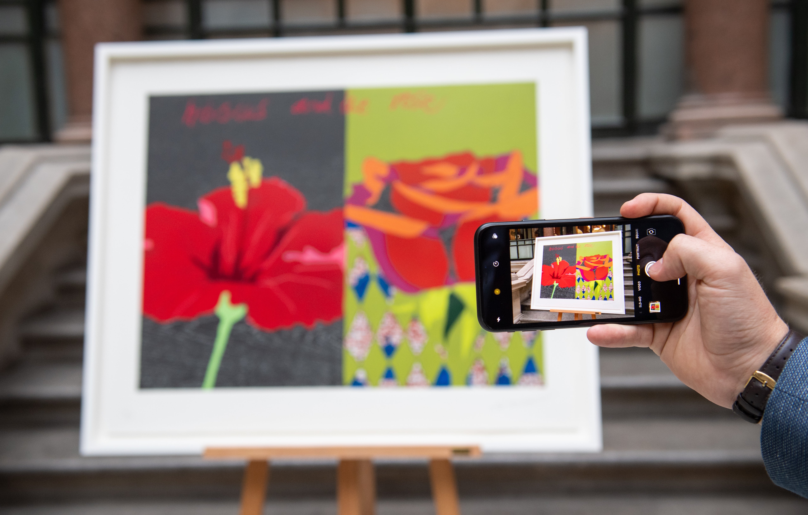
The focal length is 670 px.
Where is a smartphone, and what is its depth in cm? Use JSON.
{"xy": [574, 273], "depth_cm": 45.5}
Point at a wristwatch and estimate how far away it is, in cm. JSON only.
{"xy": [764, 381], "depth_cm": 41.4}
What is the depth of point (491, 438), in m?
0.607
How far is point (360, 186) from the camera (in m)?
0.642
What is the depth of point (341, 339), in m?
0.628
